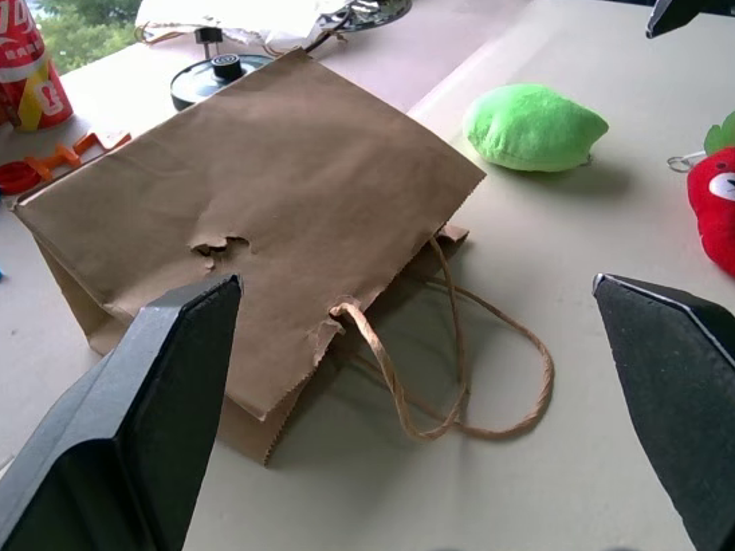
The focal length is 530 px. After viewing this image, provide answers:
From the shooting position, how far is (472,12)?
2.124 ft

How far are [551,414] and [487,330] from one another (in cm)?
5.5

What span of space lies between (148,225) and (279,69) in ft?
0.45

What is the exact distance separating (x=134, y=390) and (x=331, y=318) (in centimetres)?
18.1

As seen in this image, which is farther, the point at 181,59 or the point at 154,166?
the point at 181,59

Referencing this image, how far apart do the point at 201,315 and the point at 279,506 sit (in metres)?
0.17

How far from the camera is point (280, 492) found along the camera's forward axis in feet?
0.74

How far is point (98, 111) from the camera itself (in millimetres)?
514

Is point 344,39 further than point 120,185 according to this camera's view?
Yes

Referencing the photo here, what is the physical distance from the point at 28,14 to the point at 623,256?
520mm

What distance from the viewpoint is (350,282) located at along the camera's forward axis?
25.7 cm

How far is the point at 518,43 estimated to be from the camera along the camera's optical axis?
22.17 inches

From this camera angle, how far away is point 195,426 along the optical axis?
79 mm

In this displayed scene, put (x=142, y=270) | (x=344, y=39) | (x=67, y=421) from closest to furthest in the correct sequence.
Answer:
1. (x=67, y=421)
2. (x=142, y=270)
3. (x=344, y=39)

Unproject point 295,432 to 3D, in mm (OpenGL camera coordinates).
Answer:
(-33, -73, -246)

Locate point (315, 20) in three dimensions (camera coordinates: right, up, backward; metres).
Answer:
(-0.056, 0.277, -0.571)

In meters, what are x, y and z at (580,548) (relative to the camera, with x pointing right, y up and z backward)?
(0.085, -0.109, -0.209)

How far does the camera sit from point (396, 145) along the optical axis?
304 mm

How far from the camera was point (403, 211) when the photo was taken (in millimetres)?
285

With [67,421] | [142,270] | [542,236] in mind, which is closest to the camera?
[67,421]

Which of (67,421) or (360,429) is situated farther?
(360,429)

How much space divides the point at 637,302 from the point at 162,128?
25.6cm

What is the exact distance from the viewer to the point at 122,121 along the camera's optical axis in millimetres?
498
